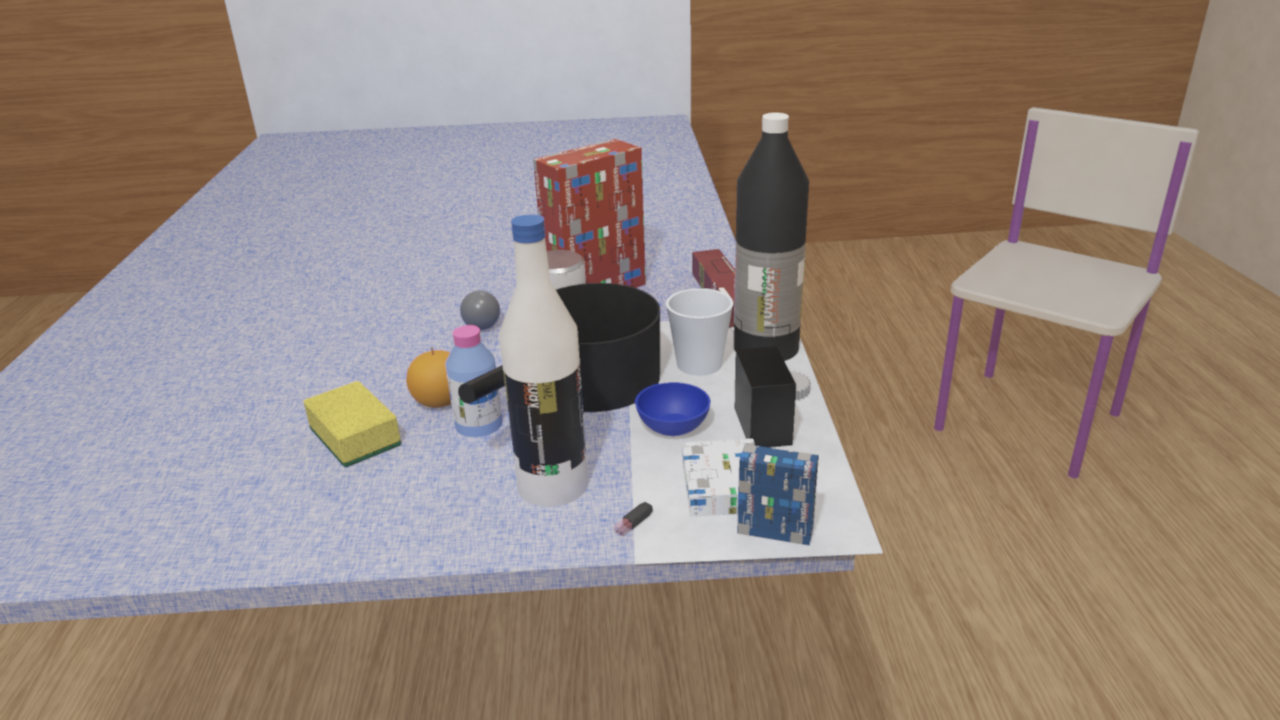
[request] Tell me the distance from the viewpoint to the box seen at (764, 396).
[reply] 40 inches
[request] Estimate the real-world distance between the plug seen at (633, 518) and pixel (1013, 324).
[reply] 106 inches
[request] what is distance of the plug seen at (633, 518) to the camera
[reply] 36 inches
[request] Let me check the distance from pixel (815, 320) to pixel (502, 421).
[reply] 94 inches
